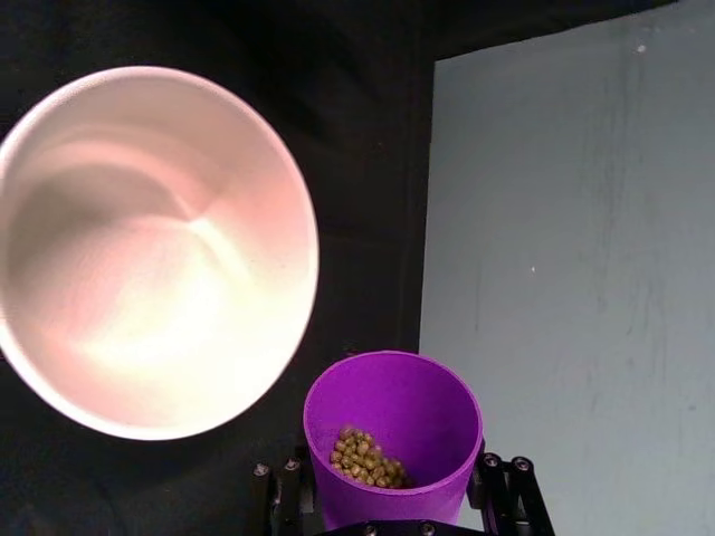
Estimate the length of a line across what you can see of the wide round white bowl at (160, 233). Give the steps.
Real size ≈ 12.7 cm
Edges: (159, 68), (159, 439)
Apparent size = 439 − 68 = 371 px
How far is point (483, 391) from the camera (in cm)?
72.1
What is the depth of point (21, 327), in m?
0.14
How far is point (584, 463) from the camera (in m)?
0.63
